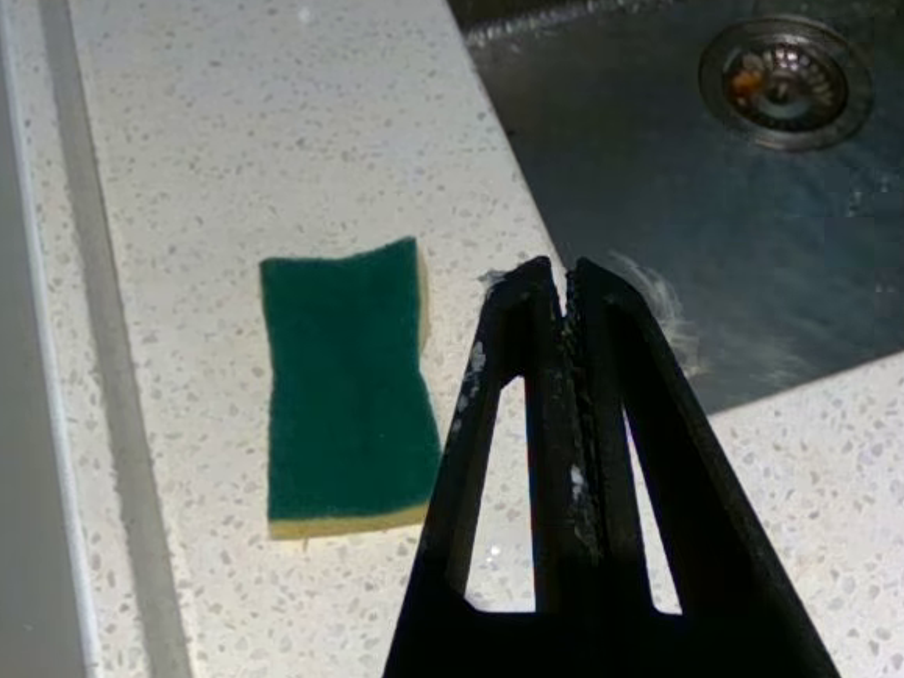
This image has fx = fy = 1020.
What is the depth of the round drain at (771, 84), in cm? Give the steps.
Physical size ≈ 11.8 cm
Opposite edges: (700, 84), (868, 84)
Size in the image = 868 - 700 = 168 px
Depth = focal length × physical size / size in the image = 1020 × 11.8 / 168 = 71.6 cm
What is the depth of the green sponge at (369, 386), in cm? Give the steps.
Physical size ≈ 5.1 cm
Opposite edges: (273, 396), (422, 381)
Size in the image = √((422 - 273)² + (396 - 381)²) = 150 px
Depth = focal length × physical size / size in the image = 1020 × 5.1 / 150 = 34.7 cm
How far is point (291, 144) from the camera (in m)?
0.394
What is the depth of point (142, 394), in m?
0.348
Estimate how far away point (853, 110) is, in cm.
69.5
